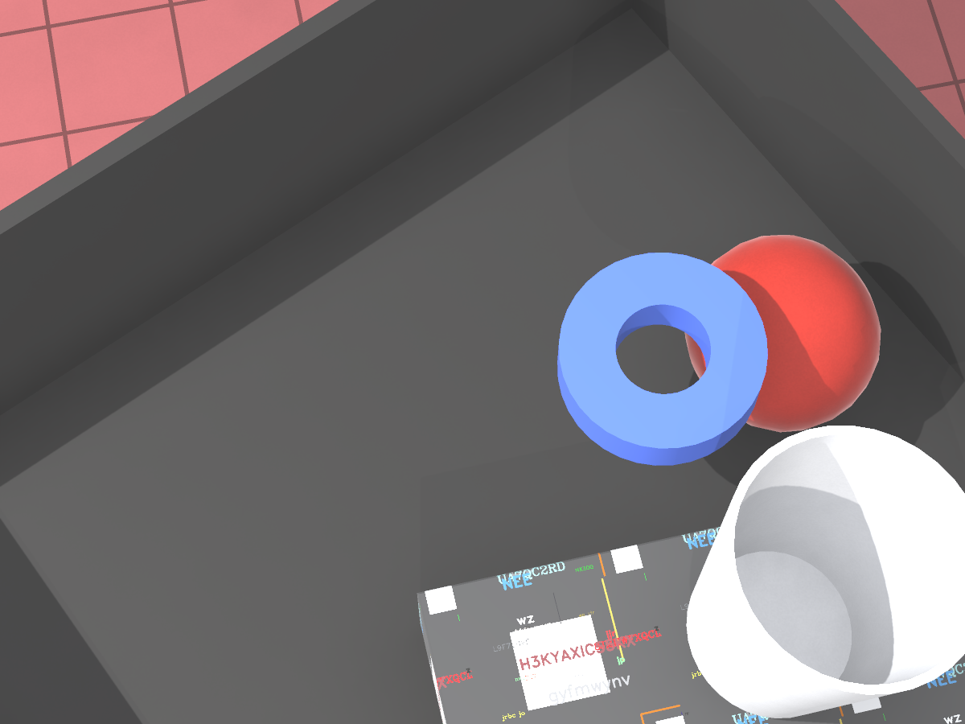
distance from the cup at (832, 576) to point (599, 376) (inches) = 4.1
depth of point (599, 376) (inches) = 30.5
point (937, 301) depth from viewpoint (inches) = 33.2
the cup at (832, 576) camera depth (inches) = 30.9
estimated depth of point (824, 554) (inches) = 30.7
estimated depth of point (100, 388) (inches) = 34.0
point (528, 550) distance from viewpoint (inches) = 33.0
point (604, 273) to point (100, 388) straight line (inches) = 8.0
